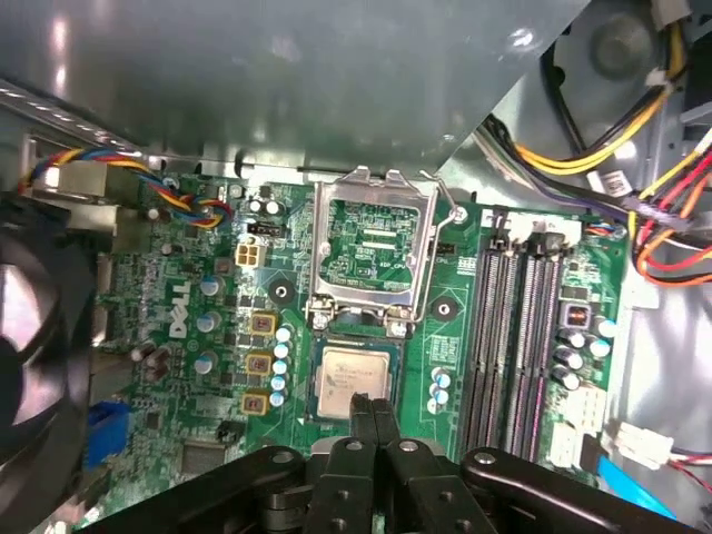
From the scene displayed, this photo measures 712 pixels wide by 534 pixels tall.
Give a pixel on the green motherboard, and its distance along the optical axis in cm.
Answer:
(446, 323), 20.2 cm

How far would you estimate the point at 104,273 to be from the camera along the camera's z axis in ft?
0.65

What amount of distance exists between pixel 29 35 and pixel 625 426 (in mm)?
256

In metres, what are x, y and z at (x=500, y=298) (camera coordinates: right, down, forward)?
(0.065, 0.010, 0.197)

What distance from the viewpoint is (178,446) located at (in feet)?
0.68

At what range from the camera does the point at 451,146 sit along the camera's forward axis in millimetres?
141

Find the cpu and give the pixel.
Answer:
[349, 377]

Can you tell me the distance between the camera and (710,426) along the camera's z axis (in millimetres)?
219

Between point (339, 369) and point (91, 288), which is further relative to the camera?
point (339, 369)

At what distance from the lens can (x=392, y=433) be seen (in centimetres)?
12.7

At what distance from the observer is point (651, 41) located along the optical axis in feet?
0.67

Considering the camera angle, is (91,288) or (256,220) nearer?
(91,288)

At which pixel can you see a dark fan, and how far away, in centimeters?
[32,356], 14.1 centimeters

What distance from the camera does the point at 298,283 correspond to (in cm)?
20.3

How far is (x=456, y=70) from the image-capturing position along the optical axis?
0.09 metres

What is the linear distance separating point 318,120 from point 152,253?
0.382 feet

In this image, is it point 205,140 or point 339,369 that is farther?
point 339,369

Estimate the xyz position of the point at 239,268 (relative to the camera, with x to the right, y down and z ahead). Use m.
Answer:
(-0.052, -0.003, 0.203)

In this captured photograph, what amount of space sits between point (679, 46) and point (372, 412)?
0.677 feet

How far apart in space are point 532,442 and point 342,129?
160 mm
